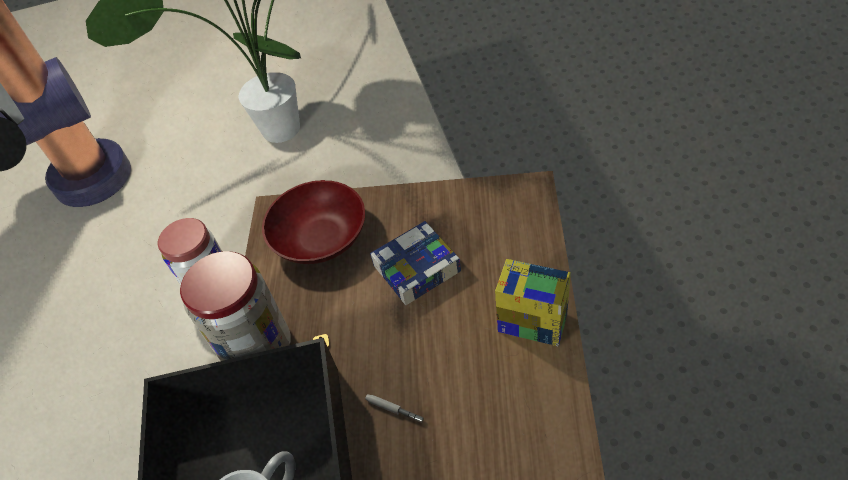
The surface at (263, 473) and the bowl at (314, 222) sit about 38.6 cm from each other.
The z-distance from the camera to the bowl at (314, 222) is 97.5 cm.
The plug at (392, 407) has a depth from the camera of 78.4 cm.
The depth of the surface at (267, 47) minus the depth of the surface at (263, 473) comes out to 33.1 cm.
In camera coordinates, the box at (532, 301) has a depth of 76.1 cm.
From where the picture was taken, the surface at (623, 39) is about 255.5 cm away.
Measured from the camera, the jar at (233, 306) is 73.5 cm away.
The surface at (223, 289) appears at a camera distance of 74.7 cm.
